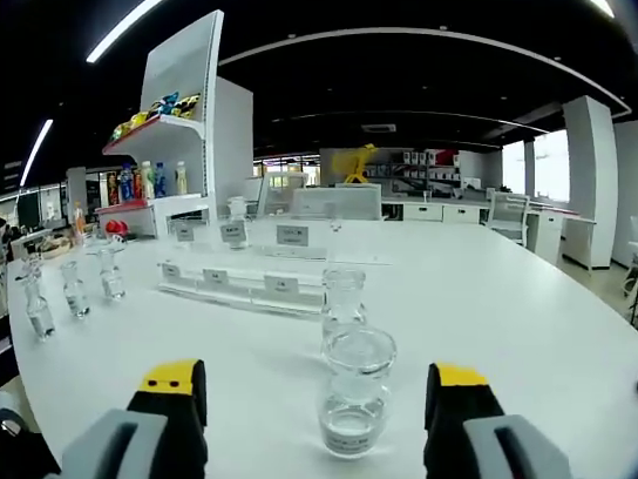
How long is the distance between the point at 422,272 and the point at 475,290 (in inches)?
4.76

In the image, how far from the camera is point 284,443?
0.13 m

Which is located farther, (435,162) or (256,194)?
(435,162)

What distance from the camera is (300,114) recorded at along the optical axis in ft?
15.89

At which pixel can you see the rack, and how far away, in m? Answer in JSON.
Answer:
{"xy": [238, 282], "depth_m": 0.348}

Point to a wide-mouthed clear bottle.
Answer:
[357, 393]

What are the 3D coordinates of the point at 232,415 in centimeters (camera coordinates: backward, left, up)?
(-15.5, 7.0, -14.2)

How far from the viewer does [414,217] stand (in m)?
2.29

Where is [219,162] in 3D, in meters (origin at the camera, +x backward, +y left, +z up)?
(-2.934, 1.281, 1.006)

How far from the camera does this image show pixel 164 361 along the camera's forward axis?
21.0cm

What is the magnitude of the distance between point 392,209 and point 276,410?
8.200 ft

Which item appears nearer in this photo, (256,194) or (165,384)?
(165,384)

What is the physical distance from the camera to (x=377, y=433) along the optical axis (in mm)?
118

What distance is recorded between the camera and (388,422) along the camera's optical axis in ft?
0.48

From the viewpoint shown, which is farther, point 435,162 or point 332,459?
point 435,162

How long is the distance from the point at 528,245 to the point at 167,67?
3679 millimetres

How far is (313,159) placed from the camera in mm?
5622

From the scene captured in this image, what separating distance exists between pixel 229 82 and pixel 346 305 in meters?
3.83

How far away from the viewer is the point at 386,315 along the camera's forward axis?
315mm
